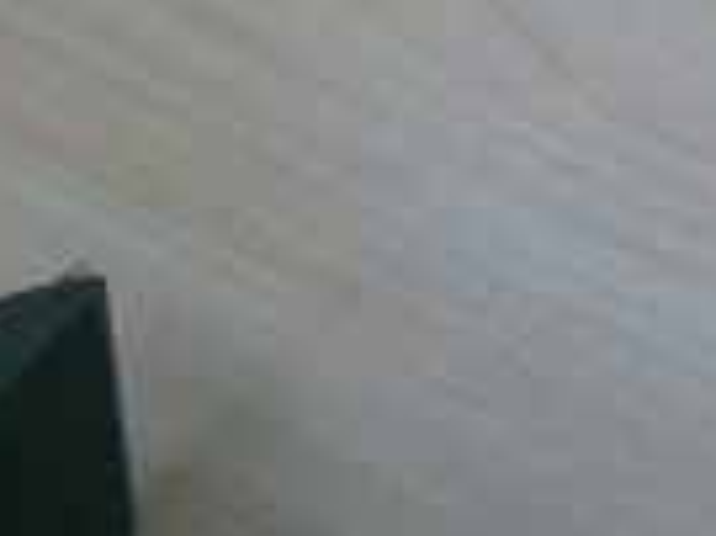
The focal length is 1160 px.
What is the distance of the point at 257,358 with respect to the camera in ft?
0.36

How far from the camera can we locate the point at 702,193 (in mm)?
109

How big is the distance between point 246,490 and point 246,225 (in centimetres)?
2.6

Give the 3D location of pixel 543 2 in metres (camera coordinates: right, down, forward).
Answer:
(0.020, -0.029, 0.122)

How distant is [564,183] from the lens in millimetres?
112

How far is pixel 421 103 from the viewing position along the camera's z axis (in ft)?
0.39

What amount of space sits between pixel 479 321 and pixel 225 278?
0.03 metres

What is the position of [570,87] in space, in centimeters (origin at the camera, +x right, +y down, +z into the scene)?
(2.2, -1.9, 11.7)

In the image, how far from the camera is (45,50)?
5.09 inches

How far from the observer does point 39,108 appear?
4.95 inches

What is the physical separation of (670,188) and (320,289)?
0.04 meters

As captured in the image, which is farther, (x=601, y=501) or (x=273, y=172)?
(x=273, y=172)

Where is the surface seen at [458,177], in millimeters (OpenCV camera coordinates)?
(10, -9, 114)

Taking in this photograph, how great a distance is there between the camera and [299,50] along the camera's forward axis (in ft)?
0.41

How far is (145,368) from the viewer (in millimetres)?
110

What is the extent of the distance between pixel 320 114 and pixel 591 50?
2.9 cm

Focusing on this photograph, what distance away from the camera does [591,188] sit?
11.1 centimetres

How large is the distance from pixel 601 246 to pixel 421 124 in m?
0.02
